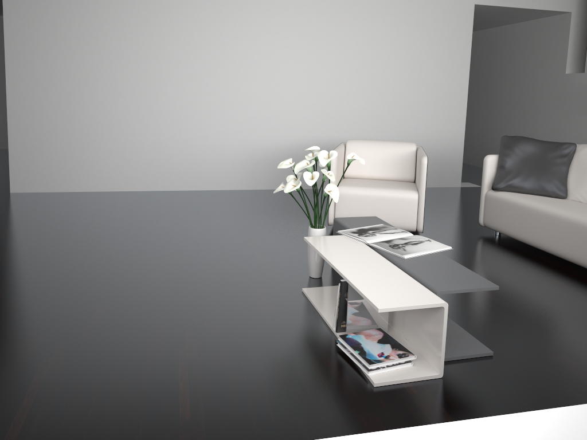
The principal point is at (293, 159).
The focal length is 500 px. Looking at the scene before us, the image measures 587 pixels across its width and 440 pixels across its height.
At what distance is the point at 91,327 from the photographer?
7.68 feet

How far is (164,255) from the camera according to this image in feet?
11.2

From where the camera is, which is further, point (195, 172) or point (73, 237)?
point (195, 172)

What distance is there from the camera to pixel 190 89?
18.1 feet

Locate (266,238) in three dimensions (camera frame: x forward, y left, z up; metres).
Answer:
(3.88, 0.21, -0.60)

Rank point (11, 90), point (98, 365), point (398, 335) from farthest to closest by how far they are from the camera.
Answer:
point (11, 90)
point (398, 335)
point (98, 365)

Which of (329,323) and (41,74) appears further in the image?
(41,74)

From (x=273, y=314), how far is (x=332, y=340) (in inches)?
14.9

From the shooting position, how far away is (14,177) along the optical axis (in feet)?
17.1

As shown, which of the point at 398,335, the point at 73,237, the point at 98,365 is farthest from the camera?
the point at 73,237

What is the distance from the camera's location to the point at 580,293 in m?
2.96

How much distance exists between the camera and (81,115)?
528 cm

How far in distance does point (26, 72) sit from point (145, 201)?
5.91 ft

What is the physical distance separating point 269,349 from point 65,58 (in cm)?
417

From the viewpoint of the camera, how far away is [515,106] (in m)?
7.53

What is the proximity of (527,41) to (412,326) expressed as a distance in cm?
631

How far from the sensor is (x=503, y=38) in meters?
7.83

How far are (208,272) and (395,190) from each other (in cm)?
165

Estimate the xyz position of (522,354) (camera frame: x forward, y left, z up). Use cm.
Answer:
(221, -100, -86)

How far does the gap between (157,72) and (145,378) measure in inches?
157

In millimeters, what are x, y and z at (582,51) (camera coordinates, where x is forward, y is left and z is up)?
(6585, -3766, 1405)

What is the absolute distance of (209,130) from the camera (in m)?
5.61

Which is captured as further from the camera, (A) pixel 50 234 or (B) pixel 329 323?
(A) pixel 50 234
